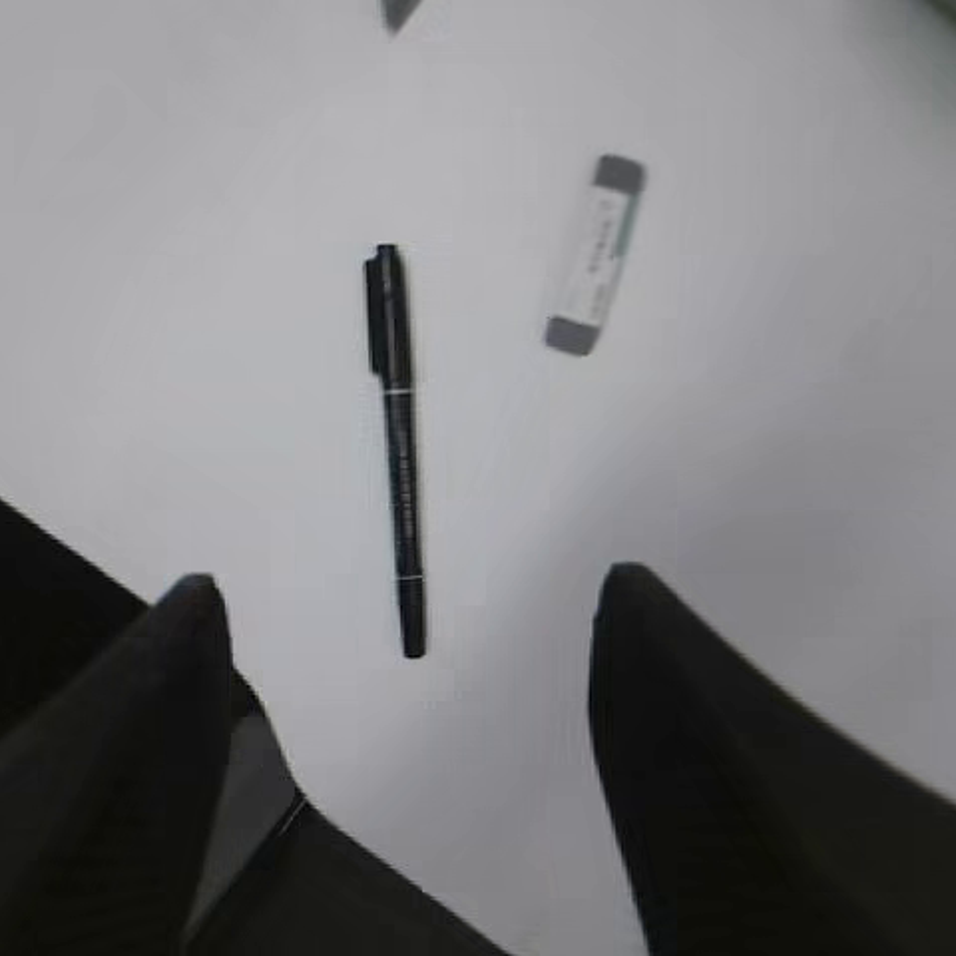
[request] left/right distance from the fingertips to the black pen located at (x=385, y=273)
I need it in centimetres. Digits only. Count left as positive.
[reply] 0.6
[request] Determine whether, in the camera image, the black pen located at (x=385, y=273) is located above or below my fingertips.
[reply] above
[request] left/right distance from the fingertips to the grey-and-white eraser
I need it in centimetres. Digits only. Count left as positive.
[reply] -5.4
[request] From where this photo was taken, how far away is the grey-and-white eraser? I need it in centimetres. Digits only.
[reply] 31.2
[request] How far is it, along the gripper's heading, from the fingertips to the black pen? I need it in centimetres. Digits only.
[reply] 20.9
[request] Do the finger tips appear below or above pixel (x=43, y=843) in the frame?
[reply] above
